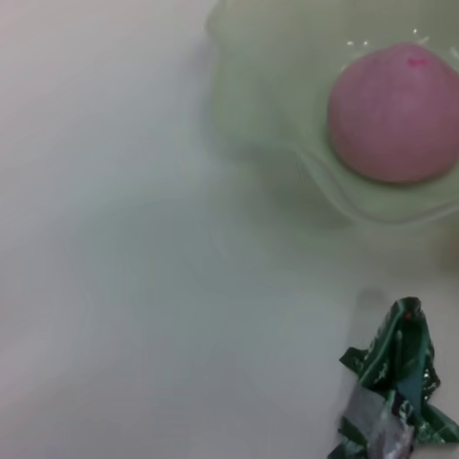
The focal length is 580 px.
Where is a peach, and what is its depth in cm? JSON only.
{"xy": [399, 112], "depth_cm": 25.0}
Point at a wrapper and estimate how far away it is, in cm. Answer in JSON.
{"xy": [397, 392], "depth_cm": 20.3}
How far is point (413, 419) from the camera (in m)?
0.20
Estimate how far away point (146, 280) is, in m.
0.25
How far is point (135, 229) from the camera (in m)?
0.27
